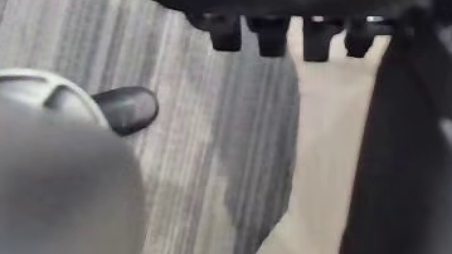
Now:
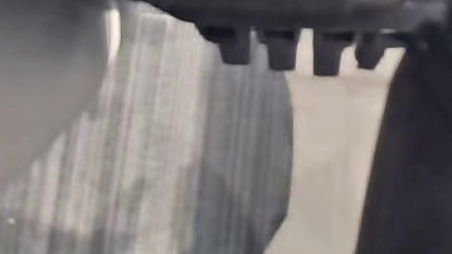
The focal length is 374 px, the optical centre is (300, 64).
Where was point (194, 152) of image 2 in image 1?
[207, 127]
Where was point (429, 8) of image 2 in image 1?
moved
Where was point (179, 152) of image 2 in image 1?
[192, 125]
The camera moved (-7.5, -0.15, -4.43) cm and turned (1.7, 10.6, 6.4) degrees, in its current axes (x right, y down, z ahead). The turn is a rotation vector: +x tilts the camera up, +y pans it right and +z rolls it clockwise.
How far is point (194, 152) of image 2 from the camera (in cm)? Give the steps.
Match in image 1: (207, 127)
Lens distortion: small
Without the rotation = (207, 127) rotated by (-1.7, -10.6, -6.4) degrees = (137, 158)
Shift in x = 137 − 194 = -57 px
Pixels from centre = 137 − 300 = -163 px
Depth = (focal length × move right − pixels from centre × move ahead) ÷ shift = (374 × (-7.5) − (-163) × (-4.43)) ÷ (-57) = (-2805 − 722.09) ÷ (-57) = -3527.09 ÷ (-57) = 61.9 cm
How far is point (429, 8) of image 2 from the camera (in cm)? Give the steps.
Match in image 1: it moved, so can't triangulate
Estimated depth ≈ 6.2 cm
